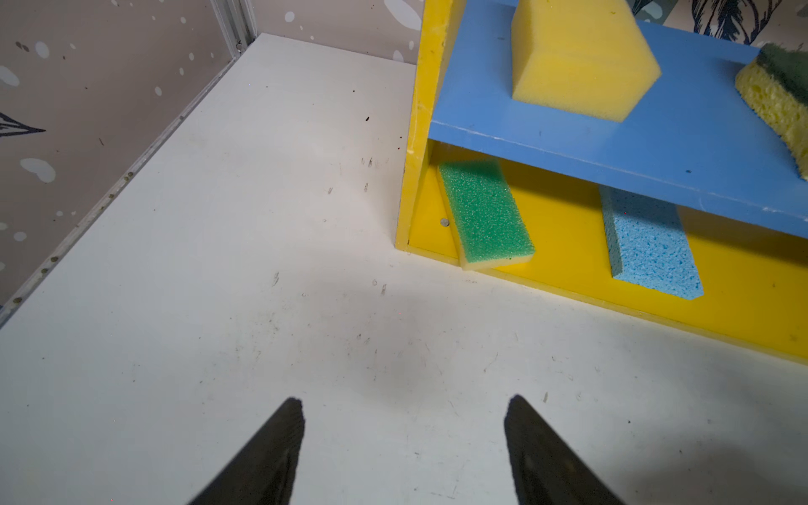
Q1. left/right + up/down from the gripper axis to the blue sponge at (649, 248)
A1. right by 0.246 m, down by 0.040 m

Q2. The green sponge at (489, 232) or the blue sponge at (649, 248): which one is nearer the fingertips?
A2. green sponge

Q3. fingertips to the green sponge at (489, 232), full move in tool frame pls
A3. right by 0.082 m, down by 0.021 m, forward by 0.182 m

